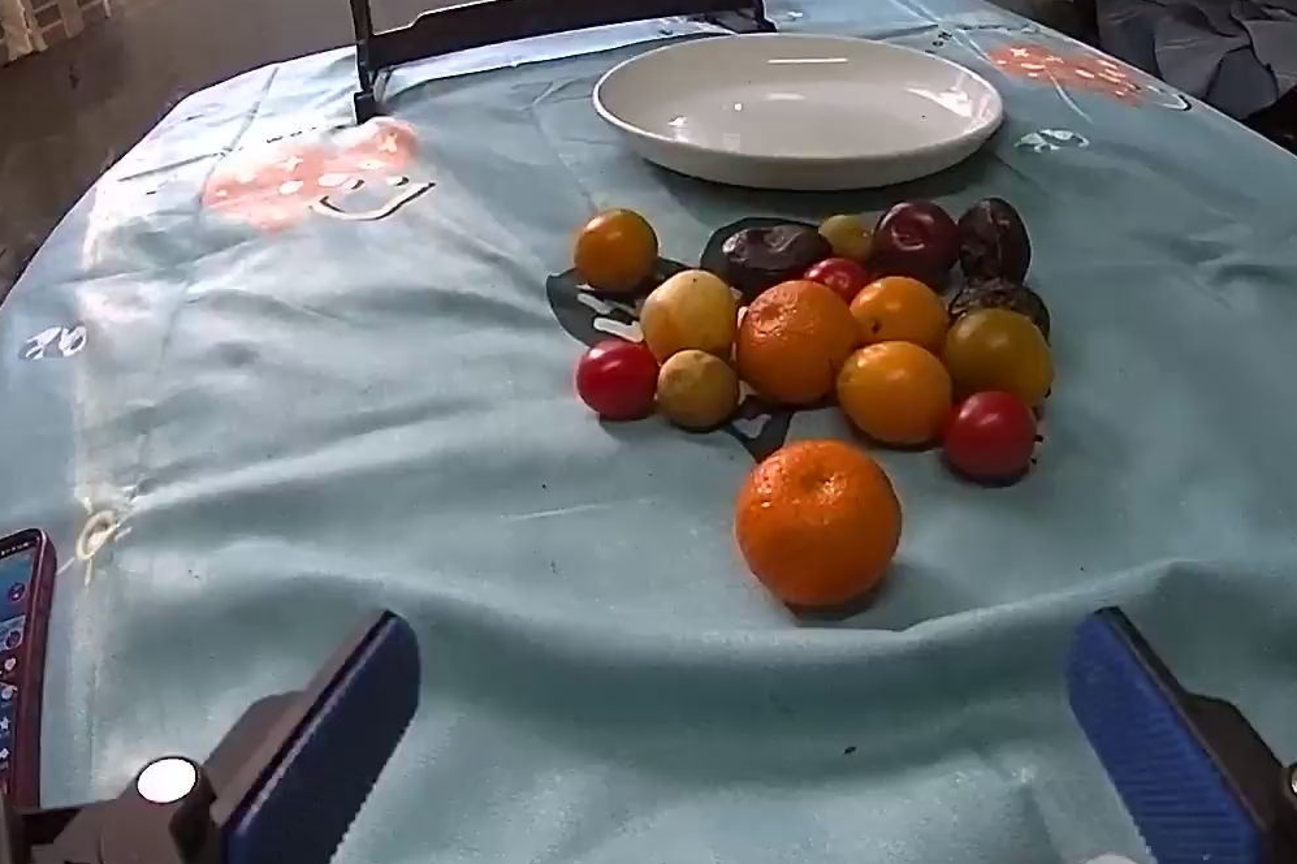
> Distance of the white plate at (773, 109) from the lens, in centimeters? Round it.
Close to 52 centimeters.
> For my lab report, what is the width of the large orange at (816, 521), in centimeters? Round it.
roughly 4 centimeters
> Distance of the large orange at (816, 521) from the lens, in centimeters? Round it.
Estimated at 21 centimeters.
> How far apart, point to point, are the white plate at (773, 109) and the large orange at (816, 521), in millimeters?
About 386 millimeters, straight-line.
